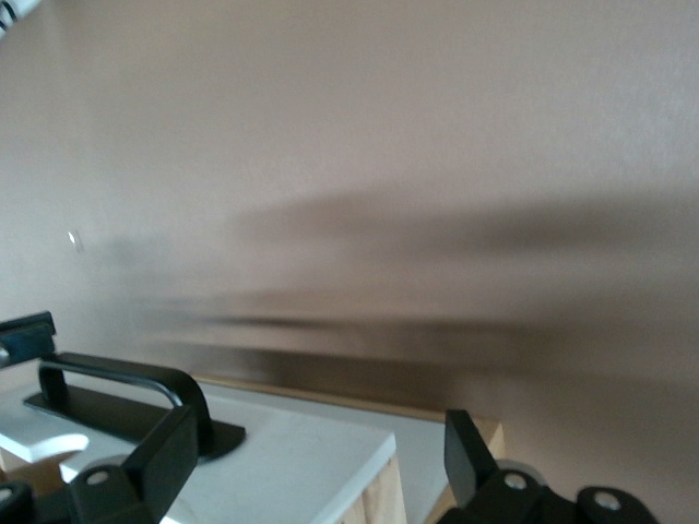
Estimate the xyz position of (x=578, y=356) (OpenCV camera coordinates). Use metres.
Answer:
(0.133, 0.055, 0.247)

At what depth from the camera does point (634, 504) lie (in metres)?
0.09

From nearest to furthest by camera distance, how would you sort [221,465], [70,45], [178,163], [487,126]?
[221,465], [487,126], [178,163], [70,45]

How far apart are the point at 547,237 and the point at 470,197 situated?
52 mm

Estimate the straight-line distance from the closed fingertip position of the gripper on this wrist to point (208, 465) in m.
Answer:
0.08

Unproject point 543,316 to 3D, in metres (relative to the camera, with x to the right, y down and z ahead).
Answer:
(0.115, 0.032, 0.253)

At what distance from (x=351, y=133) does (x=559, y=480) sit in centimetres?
26.9

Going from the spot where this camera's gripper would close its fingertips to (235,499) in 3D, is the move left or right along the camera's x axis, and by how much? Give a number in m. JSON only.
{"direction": "left", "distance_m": 0.039}

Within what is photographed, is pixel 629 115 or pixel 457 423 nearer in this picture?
pixel 457 423

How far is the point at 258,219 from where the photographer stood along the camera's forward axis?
36.8 cm

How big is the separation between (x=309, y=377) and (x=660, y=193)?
11.17 inches

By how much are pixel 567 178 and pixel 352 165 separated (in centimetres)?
14.2

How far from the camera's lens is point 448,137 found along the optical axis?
0.27 metres

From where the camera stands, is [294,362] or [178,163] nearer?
[294,362]

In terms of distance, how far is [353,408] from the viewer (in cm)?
33.7

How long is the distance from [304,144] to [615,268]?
0.741ft

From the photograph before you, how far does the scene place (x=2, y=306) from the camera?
2.468 feet

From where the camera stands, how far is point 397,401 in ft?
1.06

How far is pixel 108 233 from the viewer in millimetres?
510

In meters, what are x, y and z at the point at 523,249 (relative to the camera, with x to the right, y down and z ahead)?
(0.103, -0.009, 0.252)

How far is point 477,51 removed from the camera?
9.68 inches

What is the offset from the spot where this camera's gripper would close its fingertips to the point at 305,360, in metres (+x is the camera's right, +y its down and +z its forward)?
(-0.030, 0.025, 0.206)

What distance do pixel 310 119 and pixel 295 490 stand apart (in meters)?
0.25

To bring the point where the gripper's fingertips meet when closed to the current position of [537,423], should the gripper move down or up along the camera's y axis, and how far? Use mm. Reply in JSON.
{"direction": "down", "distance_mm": 42}

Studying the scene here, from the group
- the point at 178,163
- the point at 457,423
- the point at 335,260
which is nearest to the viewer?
the point at 457,423

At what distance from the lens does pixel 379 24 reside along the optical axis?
27.5cm

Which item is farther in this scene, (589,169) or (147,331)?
(147,331)
